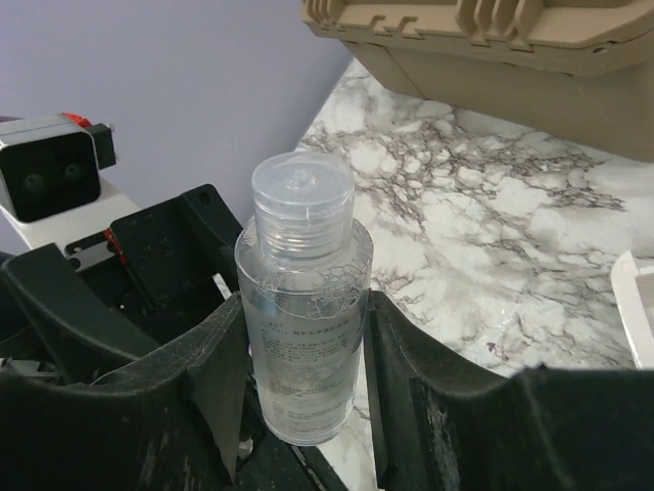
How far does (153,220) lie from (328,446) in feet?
1.17

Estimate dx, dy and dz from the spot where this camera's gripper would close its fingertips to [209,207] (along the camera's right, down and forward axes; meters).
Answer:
(-0.061, -0.042, 0.074)

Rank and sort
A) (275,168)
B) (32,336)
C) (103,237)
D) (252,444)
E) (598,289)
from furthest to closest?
1. (252,444)
2. (598,289)
3. (32,336)
4. (103,237)
5. (275,168)

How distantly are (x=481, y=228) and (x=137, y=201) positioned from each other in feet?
1.87

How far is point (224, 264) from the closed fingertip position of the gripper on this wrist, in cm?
8.3

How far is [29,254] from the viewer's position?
0.542 ft

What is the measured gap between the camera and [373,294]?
0.14 metres

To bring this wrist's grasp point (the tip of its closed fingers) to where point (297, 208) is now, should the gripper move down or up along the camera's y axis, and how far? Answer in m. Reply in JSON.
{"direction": "up", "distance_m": 0.029}

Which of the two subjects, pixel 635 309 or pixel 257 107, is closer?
pixel 635 309

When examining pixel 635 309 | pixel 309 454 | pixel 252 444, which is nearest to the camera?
pixel 635 309

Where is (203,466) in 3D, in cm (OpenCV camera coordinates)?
(-2.7, 4.7, 8.5)

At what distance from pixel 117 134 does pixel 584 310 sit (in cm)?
68.2

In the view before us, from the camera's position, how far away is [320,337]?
0.12 metres

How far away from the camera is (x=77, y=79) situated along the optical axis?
589 mm

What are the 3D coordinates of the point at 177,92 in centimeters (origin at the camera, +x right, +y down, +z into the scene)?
(-25.7, -26.2, 67.0)

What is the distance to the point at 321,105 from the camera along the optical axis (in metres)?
0.83

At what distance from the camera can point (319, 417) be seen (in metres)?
0.15

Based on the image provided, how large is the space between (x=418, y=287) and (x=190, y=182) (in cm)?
48.0

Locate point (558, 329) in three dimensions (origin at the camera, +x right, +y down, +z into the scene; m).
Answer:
(0.202, 0.072, 0.351)

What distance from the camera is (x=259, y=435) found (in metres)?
0.53

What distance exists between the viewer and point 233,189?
0.79 m

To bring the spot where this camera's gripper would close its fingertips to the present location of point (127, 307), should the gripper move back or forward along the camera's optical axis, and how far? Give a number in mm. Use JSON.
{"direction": "forward", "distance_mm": 53}

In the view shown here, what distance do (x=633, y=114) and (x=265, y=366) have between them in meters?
0.34

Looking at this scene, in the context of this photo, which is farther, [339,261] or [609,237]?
[609,237]

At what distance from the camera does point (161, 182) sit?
27.92 inches

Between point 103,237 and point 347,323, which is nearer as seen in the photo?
point 347,323

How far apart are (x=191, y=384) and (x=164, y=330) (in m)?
0.14
